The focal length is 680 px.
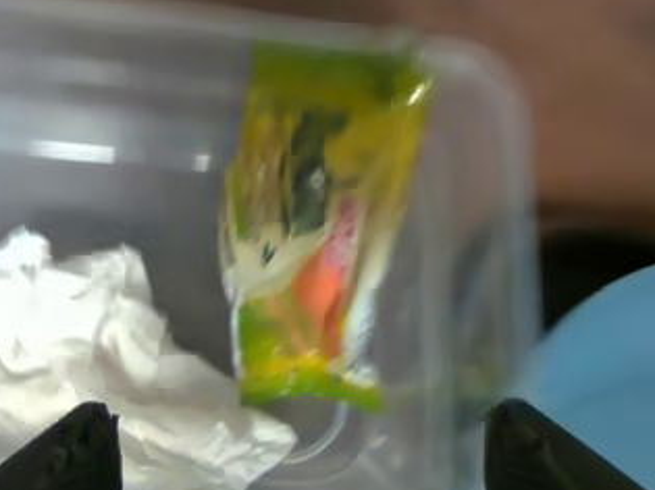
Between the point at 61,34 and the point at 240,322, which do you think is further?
the point at 61,34

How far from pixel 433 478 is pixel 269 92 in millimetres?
163

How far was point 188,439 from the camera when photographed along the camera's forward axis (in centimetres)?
20.5

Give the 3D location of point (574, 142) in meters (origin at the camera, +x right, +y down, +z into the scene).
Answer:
(0.111, -0.046, 0.305)

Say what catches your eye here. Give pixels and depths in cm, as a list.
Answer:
- yellow-green printed wrapper (323, 219): 19.0 cm
- crumpled white tissue (44, 366): 20.4 cm

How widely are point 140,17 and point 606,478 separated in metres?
0.252

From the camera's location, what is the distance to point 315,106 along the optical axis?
175 mm

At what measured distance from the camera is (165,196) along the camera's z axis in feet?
0.841

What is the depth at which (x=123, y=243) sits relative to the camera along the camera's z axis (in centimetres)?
25.0

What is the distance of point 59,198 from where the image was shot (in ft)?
0.808

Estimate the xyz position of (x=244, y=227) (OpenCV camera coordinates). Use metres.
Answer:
(-0.025, -0.005, 0.199)

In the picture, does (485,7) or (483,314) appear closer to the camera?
(483,314)

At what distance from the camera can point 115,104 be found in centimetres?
25.8

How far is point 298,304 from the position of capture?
20.9cm

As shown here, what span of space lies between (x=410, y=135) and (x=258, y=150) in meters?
0.041

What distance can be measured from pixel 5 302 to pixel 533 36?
0.816 ft

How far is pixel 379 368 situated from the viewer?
26.1 centimetres

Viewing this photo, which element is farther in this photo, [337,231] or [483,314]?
[483,314]
